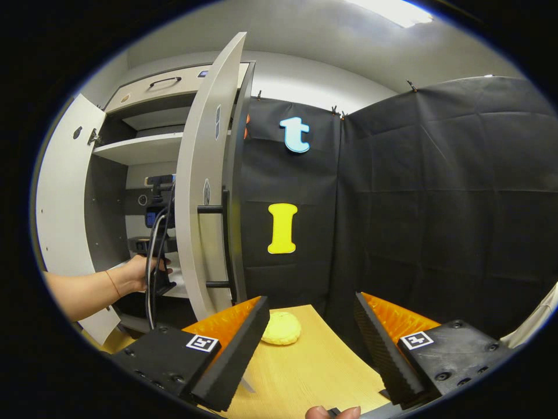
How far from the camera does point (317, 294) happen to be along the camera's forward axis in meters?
1.155

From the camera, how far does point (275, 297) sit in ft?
3.433

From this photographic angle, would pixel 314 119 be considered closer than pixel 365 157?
No

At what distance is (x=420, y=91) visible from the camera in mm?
544

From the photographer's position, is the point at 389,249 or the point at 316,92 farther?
the point at 316,92

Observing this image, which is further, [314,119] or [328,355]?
[314,119]

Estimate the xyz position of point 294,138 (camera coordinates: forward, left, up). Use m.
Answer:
(1.065, -0.086, 0.491)

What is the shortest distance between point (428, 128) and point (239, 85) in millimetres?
787

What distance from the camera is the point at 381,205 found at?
84.6cm

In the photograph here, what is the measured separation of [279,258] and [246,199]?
42.4cm

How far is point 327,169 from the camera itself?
3.819ft

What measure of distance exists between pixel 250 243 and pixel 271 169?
480 mm

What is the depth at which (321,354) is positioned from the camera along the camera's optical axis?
1.517 ft

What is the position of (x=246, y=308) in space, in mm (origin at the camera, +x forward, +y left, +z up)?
(121, 28, -83)

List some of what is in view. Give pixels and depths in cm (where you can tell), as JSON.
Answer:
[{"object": "wooden table", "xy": [307, 372]}, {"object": "black bar handle", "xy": [224, 238]}, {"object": "yellow round coaster", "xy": [281, 327], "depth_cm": 54.8}]

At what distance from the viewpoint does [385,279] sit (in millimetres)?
771

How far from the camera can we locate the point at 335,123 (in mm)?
1201

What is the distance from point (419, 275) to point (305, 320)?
57.3 cm
